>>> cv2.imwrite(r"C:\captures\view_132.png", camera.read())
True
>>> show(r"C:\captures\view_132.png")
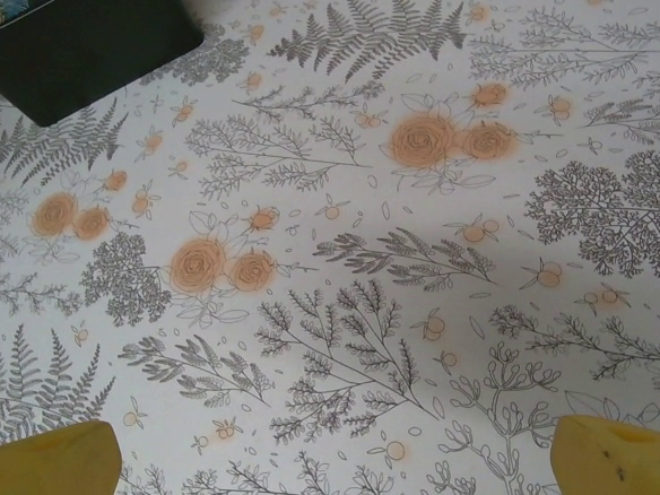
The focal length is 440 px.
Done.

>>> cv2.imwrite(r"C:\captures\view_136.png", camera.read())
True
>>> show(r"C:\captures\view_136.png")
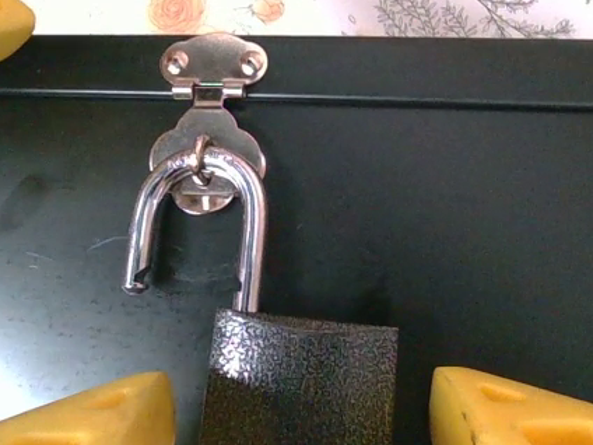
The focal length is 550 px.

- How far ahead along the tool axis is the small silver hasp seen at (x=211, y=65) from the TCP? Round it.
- Looks like 0.04 metres.
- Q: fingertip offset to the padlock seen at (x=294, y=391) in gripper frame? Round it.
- Roughly 0.00 metres to the left, 0.01 metres up and 0.01 metres back.
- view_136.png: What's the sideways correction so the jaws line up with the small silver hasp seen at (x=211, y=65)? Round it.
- 0.02 metres to the left or so.
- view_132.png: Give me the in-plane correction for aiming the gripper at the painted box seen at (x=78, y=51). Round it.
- Approximately 0.20 metres to the left and 0.08 metres up.
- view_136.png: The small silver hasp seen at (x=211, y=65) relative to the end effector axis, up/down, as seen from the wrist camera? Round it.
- Nudge it 0.05 metres up.
